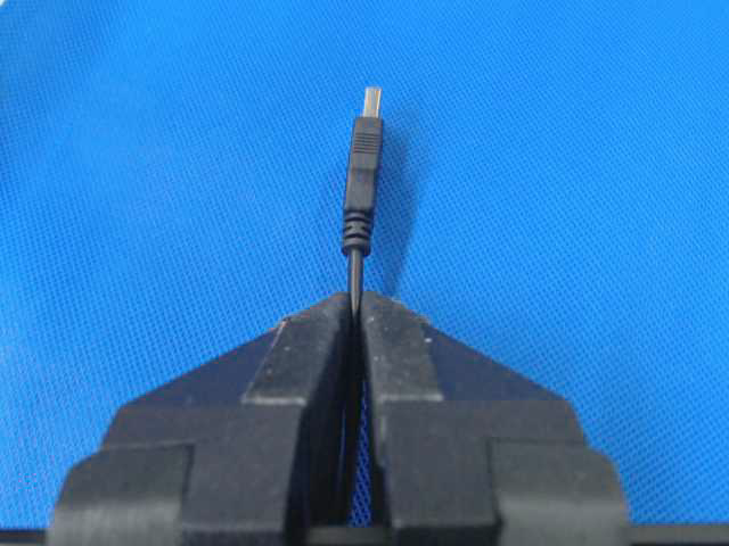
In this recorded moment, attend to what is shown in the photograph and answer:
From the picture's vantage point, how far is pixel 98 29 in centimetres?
20.3

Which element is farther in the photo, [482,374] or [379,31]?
[379,31]

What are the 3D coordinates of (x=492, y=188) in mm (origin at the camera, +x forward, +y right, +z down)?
(174, 31, -22)

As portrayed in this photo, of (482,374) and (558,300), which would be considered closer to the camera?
(482,374)

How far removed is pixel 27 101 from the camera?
0.632 ft

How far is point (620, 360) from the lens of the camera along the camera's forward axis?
155 millimetres

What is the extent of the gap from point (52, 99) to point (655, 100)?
0.503 feet

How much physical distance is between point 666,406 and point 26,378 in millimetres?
135

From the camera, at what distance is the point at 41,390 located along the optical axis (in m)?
0.158

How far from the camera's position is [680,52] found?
189 millimetres

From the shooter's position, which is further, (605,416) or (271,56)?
(271,56)

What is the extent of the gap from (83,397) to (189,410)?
0.089 meters

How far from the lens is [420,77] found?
0.189 metres

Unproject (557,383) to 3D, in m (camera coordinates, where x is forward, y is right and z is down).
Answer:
(0.154, 0.041, 0.021)

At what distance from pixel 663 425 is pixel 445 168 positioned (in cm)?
7.5

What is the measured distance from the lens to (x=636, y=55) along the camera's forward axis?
0.620 ft

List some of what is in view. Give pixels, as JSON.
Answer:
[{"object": "wire", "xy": [362, 188]}]

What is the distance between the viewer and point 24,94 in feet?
0.636
